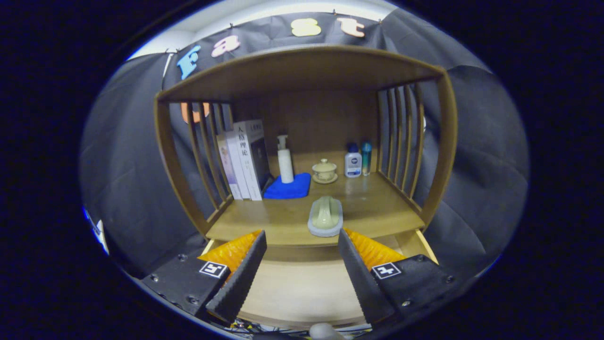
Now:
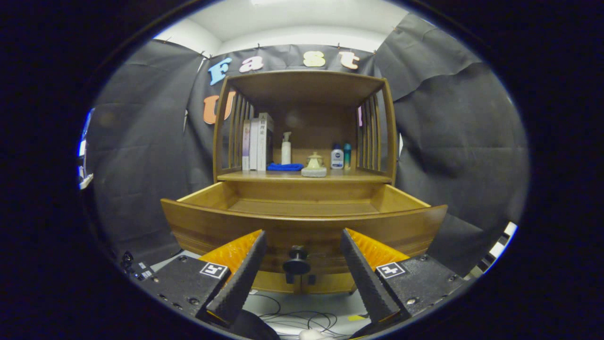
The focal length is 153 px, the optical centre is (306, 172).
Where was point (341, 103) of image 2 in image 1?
[356, 86]
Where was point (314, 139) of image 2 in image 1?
[320, 138]
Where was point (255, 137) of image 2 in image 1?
[237, 159]
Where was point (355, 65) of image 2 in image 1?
[360, 32]
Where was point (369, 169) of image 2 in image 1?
[397, 188]
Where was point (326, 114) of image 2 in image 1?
[335, 102]
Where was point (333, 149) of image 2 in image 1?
[348, 153]
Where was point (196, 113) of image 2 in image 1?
[173, 116]
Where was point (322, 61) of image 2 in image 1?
[317, 29]
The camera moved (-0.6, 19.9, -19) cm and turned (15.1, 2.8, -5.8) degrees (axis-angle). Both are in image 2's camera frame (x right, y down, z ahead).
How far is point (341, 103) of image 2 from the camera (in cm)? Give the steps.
In image 1: (356, 86)
Lens distortion: too large to triangulate
Depth by eye ≈ 63.1 cm
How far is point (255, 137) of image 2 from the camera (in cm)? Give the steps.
In image 1: (237, 159)
Lens distortion: too large to triangulate
Depth by eye ≈ 57.0 cm
